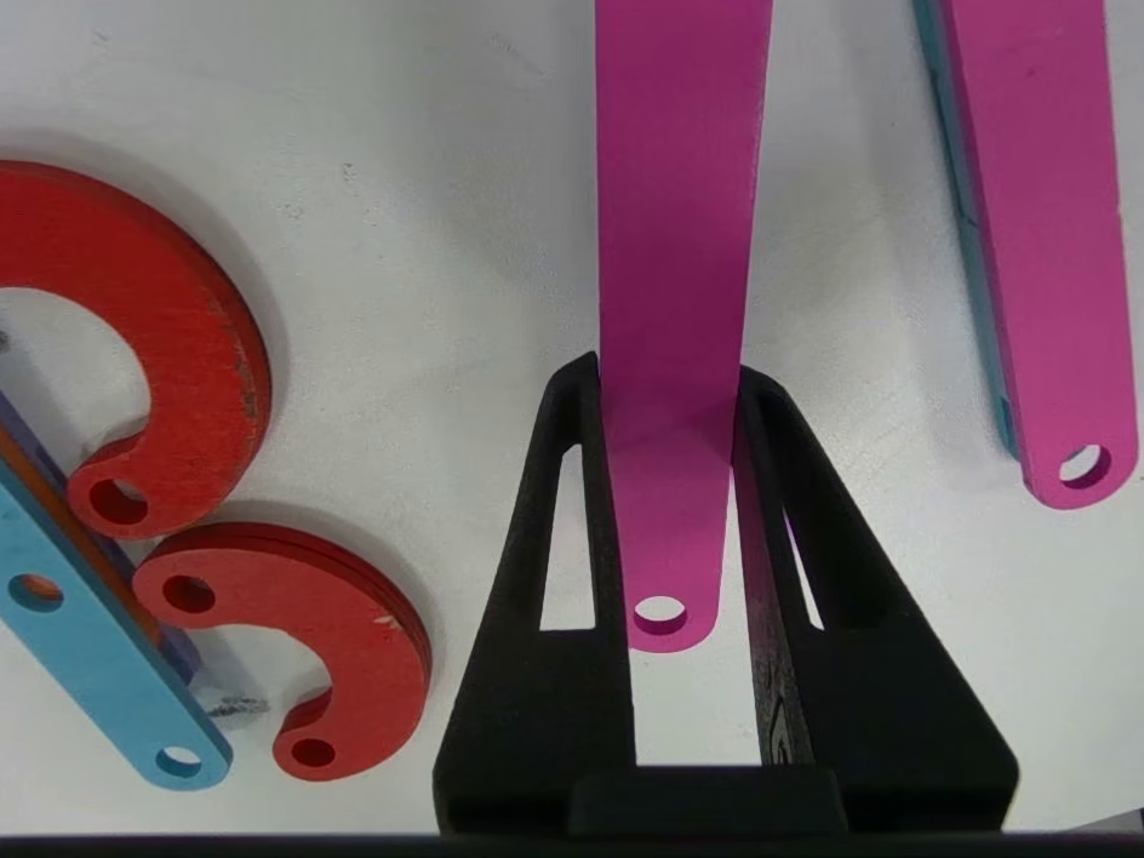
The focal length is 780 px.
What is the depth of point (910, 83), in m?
0.12
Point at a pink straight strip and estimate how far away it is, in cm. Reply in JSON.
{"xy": [678, 32], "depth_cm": 8.8}
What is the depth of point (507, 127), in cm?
12.0
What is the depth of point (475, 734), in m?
0.07
